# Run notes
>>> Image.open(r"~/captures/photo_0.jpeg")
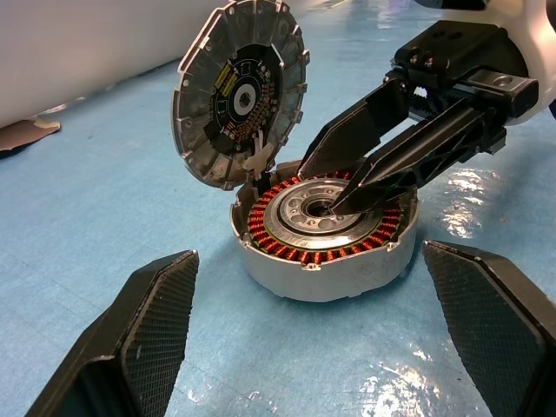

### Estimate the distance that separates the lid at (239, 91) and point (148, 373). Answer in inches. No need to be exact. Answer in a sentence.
I get 5in.

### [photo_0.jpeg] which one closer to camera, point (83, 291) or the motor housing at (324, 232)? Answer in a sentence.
It's the motor housing at (324, 232).

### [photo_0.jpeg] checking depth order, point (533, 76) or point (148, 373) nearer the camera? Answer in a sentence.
Point (148, 373) sits closer.

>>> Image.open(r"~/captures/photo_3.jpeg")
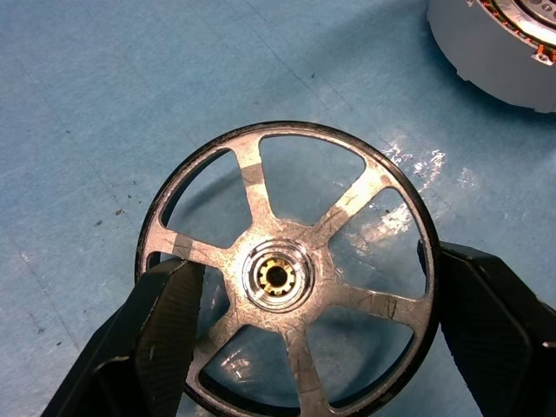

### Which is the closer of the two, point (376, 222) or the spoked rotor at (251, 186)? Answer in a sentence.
The spoked rotor at (251, 186) sits closer.

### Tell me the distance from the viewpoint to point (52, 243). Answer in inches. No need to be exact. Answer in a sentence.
I'd say 5in.

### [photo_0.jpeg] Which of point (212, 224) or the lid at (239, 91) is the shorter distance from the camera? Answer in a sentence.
The lid at (239, 91) sits closer.

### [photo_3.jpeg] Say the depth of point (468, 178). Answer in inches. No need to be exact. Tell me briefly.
Roughly 5in.

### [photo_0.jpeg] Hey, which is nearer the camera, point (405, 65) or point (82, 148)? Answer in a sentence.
The nearer one is point (405, 65).

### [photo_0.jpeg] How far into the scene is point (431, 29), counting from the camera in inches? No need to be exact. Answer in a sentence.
I'd say 7in.

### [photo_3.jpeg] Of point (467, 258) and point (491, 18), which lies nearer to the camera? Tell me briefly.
Point (467, 258), by the look of it.

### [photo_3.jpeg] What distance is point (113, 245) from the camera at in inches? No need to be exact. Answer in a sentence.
It's 5in away.

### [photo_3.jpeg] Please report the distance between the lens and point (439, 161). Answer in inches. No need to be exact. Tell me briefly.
Roughly 6in from the viewpoint.

